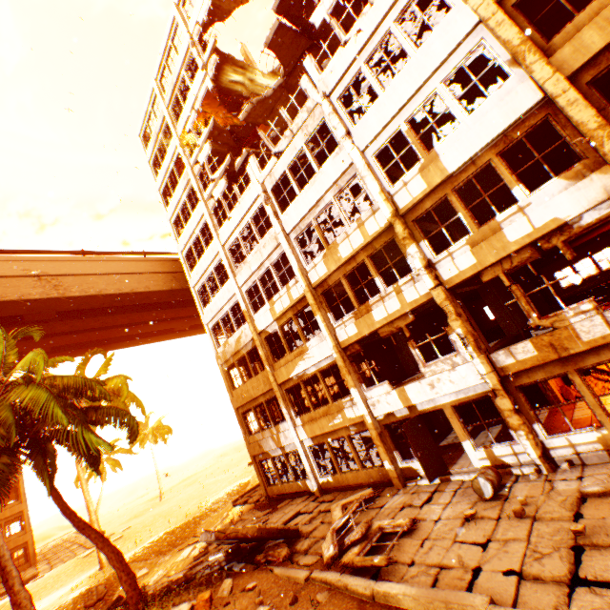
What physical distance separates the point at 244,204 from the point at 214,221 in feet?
11.5

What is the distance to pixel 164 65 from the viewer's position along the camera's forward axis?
21.8 metres

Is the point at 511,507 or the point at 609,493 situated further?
the point at 511,507

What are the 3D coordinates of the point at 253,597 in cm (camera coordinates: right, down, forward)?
(-139, 783, 817)

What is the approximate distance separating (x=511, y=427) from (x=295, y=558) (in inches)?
310

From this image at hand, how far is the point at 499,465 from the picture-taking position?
937 centimetres

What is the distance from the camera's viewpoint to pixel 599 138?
7.03 m

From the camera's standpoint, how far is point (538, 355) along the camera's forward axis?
8.31 m

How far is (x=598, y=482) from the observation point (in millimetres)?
6848

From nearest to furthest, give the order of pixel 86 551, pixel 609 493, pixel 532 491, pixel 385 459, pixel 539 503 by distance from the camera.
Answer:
pixel 609 493 → pixel 539 503 → pixel 532 491 → pixel 385 459 → pixel 86 551

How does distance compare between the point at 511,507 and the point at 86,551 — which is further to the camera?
the point at 86,551

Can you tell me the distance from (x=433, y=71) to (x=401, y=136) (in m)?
2.69

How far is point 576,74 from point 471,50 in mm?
2900

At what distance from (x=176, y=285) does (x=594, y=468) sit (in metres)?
25.4

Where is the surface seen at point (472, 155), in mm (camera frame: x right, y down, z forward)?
(4893, -4363, 8922)

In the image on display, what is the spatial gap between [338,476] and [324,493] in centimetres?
161

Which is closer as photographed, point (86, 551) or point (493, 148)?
point (493, 148)

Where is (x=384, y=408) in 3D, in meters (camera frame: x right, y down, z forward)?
(3.09, 4.02, 11.86)

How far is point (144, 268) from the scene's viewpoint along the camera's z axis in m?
23.5

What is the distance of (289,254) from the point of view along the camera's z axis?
47.3ft

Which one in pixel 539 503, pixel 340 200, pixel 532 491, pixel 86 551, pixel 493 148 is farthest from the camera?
pixel 86 551

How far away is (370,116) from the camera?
36.6 ft

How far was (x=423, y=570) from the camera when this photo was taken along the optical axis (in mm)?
6789
